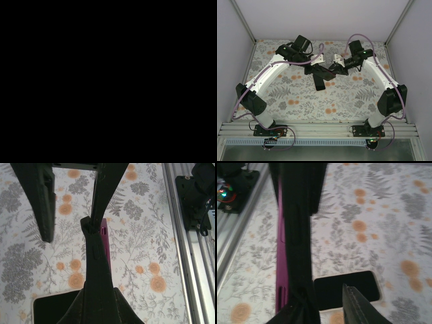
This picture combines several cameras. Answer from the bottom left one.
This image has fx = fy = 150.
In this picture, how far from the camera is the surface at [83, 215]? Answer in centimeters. 42.7 cm.
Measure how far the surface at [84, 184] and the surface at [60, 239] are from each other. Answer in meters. About 0.204 m apart.
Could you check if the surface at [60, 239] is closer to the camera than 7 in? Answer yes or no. no
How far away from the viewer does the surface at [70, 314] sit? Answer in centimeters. 5.9 cm or so.
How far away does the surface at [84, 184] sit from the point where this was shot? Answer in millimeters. The depth is 470 mm.
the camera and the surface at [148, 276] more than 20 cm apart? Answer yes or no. yes
